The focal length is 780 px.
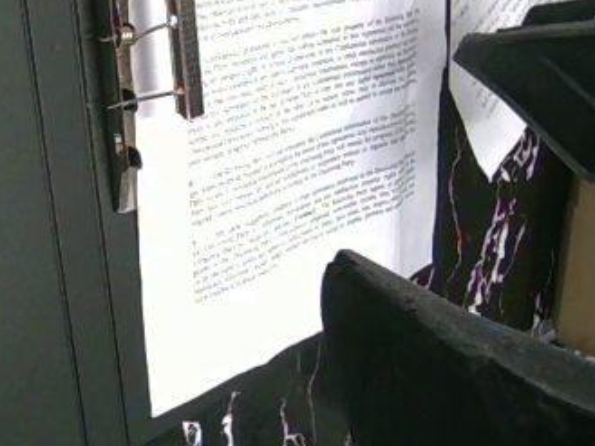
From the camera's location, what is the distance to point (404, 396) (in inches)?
4.70

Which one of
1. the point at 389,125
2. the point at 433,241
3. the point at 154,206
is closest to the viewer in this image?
the point at 154,206

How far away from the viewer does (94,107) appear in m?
0.267

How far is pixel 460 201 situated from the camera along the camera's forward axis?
49.2 cm

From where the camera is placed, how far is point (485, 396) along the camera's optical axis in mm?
97

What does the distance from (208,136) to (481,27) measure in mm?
213

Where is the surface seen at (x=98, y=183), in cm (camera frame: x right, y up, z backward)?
(-7.1, 1.4, -27.6)

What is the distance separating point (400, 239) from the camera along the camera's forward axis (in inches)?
17.60

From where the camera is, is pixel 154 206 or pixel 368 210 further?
pixel 368 210

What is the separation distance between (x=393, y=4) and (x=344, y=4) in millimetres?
39

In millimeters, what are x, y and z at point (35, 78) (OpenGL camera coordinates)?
(-85, 48, -245)

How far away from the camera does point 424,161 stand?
0.448 meters

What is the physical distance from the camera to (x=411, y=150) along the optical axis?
0.435m

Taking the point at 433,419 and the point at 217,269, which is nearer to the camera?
the point at 433,419

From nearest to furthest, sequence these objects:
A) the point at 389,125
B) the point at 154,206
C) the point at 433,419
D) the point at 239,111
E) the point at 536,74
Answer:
the point at 433,419 → the point at 154,206 → the point at 239,111 → the point at 536,74 → the point at 389,125

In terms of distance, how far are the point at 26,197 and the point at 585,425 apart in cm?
21.0

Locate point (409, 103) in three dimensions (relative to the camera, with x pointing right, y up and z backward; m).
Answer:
(0.055, 0.062, -0.424)

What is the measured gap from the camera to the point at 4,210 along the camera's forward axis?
0.815ft

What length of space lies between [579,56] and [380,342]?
0.244 m

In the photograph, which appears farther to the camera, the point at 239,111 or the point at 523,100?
the point at 523,100

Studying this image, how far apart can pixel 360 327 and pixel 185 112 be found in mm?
160

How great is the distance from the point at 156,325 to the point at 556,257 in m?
0.377

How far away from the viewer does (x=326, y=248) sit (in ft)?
1.299
